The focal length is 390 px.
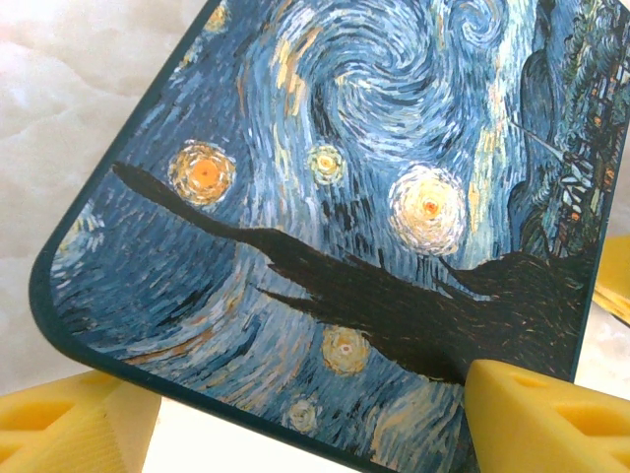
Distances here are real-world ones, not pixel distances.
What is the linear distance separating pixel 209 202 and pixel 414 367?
58 mm

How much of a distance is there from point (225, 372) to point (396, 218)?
0.051 m

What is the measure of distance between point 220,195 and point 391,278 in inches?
1.66

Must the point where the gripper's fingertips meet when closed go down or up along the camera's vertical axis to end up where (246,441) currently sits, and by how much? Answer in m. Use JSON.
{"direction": "down", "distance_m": 0.041}

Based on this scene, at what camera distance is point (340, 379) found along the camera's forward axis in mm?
82

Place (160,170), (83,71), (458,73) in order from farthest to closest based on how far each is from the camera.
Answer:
(83,71) > (458,73) > (160,170)

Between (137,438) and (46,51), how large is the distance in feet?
0.448

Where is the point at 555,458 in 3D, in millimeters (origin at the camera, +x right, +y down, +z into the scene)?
(40, 35, 62)

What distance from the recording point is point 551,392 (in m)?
0.075

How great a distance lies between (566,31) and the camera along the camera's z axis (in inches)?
4.79

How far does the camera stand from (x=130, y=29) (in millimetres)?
150

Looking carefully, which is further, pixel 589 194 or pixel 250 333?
pixel 589 194

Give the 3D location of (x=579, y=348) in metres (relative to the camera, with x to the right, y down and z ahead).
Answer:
(0.074, 0.030, 0.105)

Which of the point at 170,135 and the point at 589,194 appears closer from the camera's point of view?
the point at 170,135

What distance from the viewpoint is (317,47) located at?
8.8cm

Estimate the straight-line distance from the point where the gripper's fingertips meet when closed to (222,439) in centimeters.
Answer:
6.9

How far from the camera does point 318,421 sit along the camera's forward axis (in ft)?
0.260

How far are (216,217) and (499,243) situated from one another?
2.87 inches

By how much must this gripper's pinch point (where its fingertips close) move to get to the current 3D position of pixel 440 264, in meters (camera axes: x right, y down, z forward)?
(0.031, -0.028, 0.000)

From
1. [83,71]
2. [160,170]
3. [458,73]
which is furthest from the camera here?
[83,71]

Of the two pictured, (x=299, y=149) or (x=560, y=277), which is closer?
(x=299, y=149)

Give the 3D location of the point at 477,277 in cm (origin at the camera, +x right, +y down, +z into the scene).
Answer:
(4.3, 0.9, 9.7)

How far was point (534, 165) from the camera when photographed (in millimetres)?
109

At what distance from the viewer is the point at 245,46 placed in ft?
0.269

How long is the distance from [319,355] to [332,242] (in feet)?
0.078

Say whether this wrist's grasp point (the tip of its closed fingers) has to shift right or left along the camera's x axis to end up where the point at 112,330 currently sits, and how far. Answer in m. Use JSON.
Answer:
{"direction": "left", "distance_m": 0.036}

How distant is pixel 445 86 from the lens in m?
0.101
